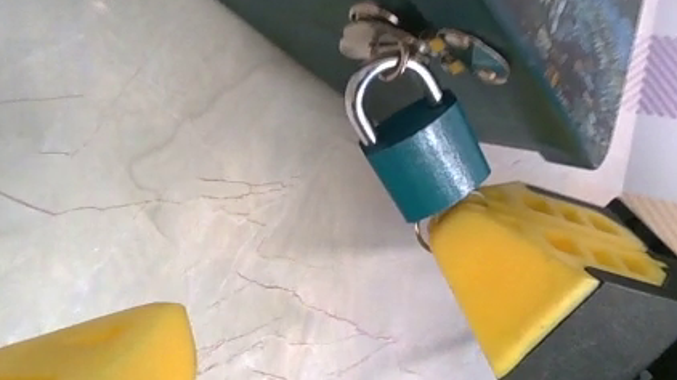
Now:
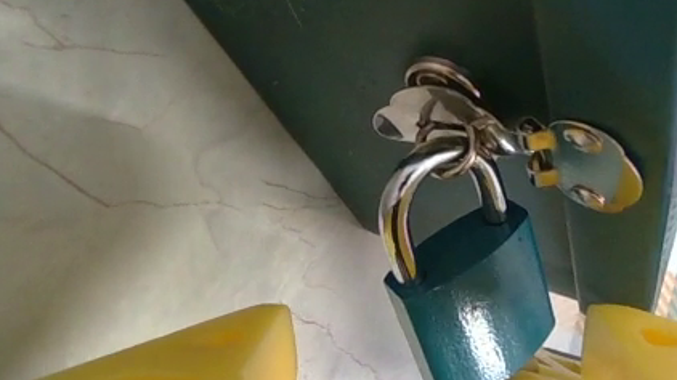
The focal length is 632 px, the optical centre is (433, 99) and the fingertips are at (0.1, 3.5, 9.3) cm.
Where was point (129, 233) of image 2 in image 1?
[71, 235]
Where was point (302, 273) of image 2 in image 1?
[256, 247]
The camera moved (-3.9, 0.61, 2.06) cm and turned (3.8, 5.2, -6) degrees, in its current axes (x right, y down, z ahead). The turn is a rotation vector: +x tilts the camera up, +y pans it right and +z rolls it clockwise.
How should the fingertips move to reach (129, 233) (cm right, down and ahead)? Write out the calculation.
In image 1: (71, 235)
Lens distortion: small
With the camera's turn undone = (71, 235) rotated by (-3.8, -5.2, 6) degrees = (-32, 244)
Parallax in x = -32 − 129 = -161 px
Pixels from centre = -32 − 433 = -465 px
Depth = (focal length × move right − pixels from centre × move ahead) ÷ parallax = (632 × (-3.9) − (-465) × 2.06) ÷ (-161) = (-2464.8 − (-957.9)) ÷ (-161) = -1506.9 ÷ (-161) = 9.4 cm
Right of the camera = (x − centre x) × depth ÷ focal length = (129 − 433) × 9.4 ÷ 632 = -4.5 cm
Down from the camera = (y − centre y) × depth ÷ focal length = (233 − 99) × 9.4 ÷ 632 = 2.0 cm
From the fingertips = (right, down, depth) − fingertips = (-4.5, 2.0, 9.4) − (0.1, 3.5, 9.3) = (-4.6, -1.5, 0.1) cm
Is that point where the fingertips would close? maybe
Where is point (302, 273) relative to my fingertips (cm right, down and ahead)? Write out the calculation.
In image 1: (256, 247)
Lens distortion: small
With the camera's turn undone = (256, 247) rotated by (-3.8, -5.2, 6) degrees = (171, 274)
Parallax in x = 171 − 302 = -131 px
Pixels from centre = 171 − 433 = -262 px
Depth = (focal length × move right − pixels from centre × move ahead) ÷ parallax = (632 × (-3.9) − (-262) × 2.06) ÷ (-131) = (-2464.8 − (-539.72)) ÷ (-131) = -1925.08 ÷ (-131) = 14.7 cm
Right of the camera = (x − centre x) × depth ÷ focal length = (302 − 433) × 14.7 ÷ 632 = -3.0 cm
Down from the camera = (y − centre y) × depth ÷ focal length = (273 − 99) × 14.7 ÷ 632 = 4.0 cm
From the fingertips = (right, down, depth) − fingertips = (-3.0, 4.0, 14.7) − (0.1, 3.5, 9.3) = (-3.1, 0.5, 5.4) cm
Is that point where the fingertips would close? no
